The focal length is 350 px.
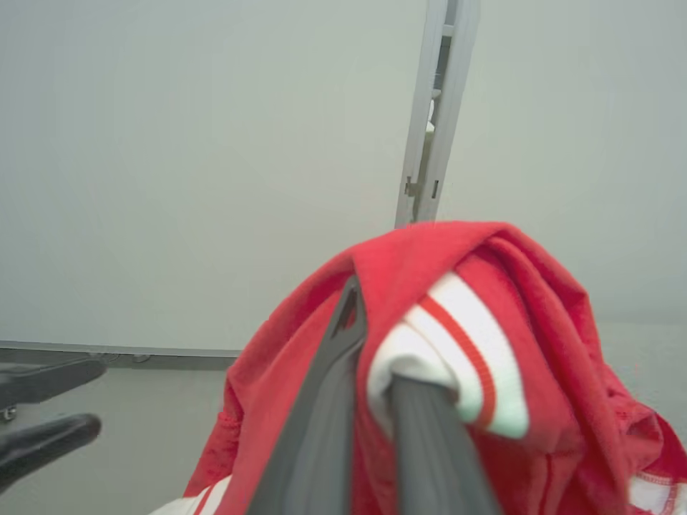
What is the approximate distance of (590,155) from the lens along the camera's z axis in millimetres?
639

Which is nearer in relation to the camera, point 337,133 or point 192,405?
point 337,133

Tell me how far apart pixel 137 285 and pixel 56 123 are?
323 millimetres

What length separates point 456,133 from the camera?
2.079 ft

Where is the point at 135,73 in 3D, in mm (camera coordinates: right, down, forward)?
(-341, -303, 604)

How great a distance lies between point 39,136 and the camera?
64.0 centimetres

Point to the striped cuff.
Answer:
(454, 336)

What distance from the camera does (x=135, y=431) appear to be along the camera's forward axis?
0.714m

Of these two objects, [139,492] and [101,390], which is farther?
[101,390]

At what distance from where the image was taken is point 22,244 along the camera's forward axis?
2.343 feet

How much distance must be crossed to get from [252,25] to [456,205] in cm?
46.1

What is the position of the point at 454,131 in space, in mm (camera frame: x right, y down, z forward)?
(199, -225, 633)

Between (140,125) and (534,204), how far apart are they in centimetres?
74.1

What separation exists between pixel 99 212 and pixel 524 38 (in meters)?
0.820

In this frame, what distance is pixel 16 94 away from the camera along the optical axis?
2.005ft

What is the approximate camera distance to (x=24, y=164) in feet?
2.156

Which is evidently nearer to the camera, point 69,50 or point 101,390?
point 69,50

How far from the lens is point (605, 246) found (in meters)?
0.705
